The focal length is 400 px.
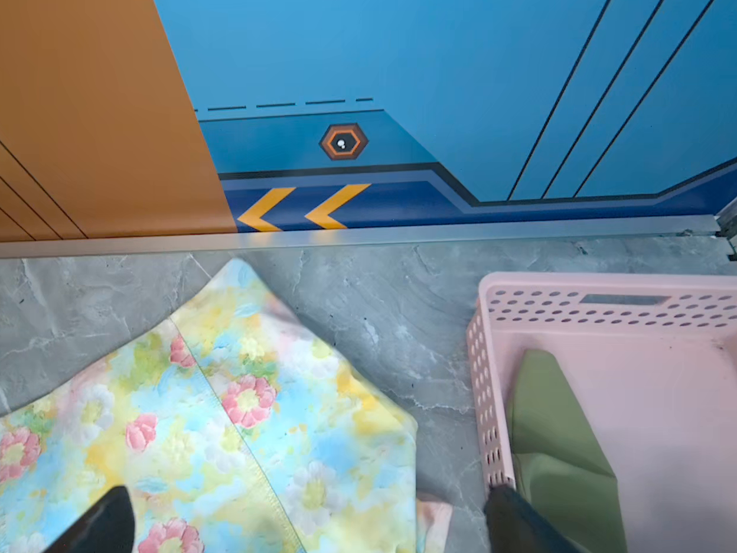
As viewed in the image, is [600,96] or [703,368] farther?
[703,368]

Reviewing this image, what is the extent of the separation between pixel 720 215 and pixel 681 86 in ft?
0.75

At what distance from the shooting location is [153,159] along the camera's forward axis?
0.38m

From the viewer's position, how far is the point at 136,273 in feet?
1.41

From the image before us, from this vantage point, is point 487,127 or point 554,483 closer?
point 554,483

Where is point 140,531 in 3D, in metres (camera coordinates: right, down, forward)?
(-0.197, 0.207, 0.317)

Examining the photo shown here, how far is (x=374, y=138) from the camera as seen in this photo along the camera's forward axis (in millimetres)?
389

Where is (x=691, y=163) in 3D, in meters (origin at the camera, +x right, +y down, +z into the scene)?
(0.324, -0.108, 0.463)

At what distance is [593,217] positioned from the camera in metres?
0.52

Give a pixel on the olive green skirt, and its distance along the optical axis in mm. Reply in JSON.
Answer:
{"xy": [554, 444], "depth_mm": 360}

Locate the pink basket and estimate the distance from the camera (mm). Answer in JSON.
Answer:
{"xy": [645, 302], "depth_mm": 385}

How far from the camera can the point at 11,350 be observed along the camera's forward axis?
0.38m

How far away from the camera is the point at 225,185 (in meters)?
0.42

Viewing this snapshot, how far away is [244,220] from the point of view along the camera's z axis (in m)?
0.47

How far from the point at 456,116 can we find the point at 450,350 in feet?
0.68

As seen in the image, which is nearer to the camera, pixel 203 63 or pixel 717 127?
pixel 203 63

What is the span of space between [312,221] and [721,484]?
1.428 ft

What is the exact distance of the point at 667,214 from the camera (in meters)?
0.53

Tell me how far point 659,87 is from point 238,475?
481mm
